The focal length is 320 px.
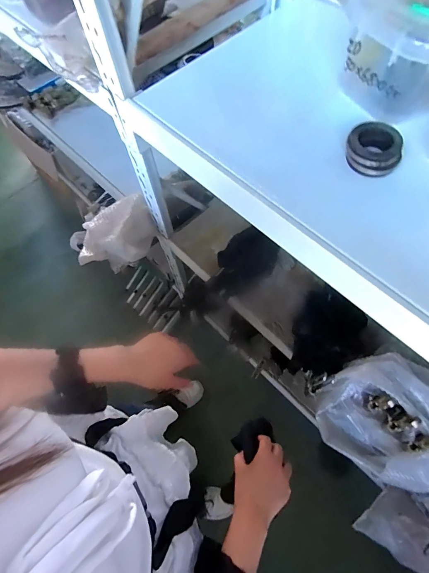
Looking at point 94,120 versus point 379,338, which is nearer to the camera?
point 379,338

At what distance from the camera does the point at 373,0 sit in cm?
34.2

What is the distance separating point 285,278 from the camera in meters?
0.73

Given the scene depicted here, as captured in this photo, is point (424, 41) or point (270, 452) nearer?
point (424, 41)

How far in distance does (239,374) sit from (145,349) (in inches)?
34.03

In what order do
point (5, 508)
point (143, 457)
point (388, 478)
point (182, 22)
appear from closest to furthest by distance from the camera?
point (5, 508) < point (143, 457) < point (182, 22) < point (388, 478)

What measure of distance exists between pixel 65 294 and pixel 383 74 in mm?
1670

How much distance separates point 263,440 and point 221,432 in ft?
2.48

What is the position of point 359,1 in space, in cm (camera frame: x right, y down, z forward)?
(16.0, -31.3, 35.0)

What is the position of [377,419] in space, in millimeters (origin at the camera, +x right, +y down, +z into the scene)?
(288, 235, 561)

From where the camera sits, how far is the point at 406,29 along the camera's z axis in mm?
325

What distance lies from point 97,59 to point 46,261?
5.051ft

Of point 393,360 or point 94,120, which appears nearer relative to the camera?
point 393,360

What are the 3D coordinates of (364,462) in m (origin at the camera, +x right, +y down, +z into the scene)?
(0.271, 0.316, 0.572)

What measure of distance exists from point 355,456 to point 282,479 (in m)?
0.20

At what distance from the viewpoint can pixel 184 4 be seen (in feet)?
1.63

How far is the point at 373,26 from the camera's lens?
340 mm

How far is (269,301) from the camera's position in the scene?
68.7cm

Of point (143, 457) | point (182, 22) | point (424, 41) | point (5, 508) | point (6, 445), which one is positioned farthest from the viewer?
point (182, 22)

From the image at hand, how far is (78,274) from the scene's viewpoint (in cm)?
171.4

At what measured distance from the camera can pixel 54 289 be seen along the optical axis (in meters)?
1.69

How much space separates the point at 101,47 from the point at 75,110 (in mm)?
733

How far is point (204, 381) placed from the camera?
4.207ft
